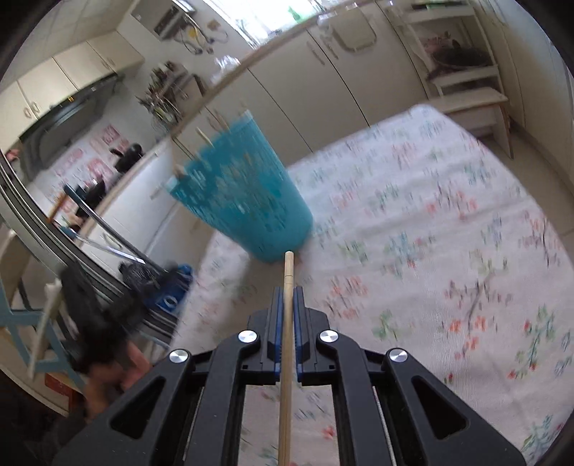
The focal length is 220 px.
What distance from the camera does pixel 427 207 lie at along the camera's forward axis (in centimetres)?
19.1

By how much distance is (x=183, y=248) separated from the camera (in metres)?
1.252

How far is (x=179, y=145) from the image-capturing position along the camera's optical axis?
1.344 meters

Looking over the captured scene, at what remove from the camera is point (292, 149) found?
1.259 m

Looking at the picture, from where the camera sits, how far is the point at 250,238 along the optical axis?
255mm

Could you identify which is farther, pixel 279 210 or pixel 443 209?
pixel 279 210

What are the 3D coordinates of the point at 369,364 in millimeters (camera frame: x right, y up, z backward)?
(29, -45, -67)

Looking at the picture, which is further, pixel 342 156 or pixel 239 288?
pixel 342 156

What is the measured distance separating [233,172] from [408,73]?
1090mm

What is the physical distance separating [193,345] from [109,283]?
43.8cm

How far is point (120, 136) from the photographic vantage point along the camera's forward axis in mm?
1384

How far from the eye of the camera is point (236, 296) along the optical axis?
288mm

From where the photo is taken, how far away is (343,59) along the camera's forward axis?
2.475 feet

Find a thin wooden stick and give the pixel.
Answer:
(287,323)

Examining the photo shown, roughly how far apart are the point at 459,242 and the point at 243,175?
209 millimetres

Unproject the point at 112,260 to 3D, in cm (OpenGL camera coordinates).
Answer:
(-90.1, -10.1, -86.2)

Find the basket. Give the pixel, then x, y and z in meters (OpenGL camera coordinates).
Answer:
(244, 190), at (-0.044, 0.050, -0.213)

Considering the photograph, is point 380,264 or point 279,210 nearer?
point 380,264

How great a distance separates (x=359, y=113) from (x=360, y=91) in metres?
0.127
